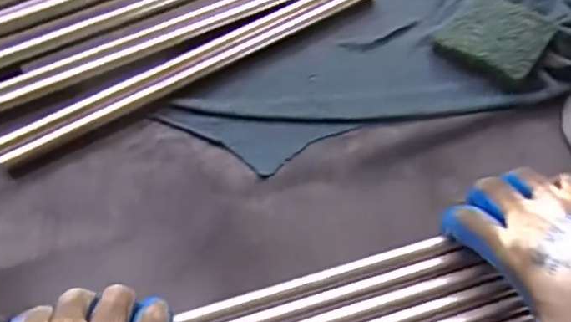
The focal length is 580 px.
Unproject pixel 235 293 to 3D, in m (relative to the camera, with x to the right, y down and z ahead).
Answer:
(-0.035, 0.093, 0.414)

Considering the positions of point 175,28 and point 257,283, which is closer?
point 257,283

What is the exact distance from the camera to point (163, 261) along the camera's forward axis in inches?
16.59

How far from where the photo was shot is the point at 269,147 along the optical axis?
1.534 ft

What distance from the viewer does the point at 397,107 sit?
49.1 cm

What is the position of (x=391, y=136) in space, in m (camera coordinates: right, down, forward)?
(0.087, -0.020, 0.474)

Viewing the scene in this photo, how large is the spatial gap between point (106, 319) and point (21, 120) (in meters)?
0.216

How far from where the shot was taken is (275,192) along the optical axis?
0.451 metres

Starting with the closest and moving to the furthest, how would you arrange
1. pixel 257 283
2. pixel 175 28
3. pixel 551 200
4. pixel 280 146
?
pixel 551 200 → pixel 257 283 → pixel 280 146 → pixel 175 28

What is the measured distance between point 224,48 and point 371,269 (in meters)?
0.231

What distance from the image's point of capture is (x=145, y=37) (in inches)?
20.25

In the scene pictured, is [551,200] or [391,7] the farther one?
[391,7]

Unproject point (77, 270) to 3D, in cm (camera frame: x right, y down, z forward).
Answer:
(-14.6, 7.7, 41.6)

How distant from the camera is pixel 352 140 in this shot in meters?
0.474

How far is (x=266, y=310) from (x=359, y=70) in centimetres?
22.2

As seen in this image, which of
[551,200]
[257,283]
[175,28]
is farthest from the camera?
[175,28]

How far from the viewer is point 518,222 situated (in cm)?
36.4

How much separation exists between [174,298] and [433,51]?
0.973 ft

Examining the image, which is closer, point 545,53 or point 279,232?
point 279,232

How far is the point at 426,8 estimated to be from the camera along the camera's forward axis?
0.541m

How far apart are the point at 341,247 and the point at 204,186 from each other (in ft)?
0.376

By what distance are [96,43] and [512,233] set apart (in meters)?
0.369

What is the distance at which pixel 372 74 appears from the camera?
0.503 m
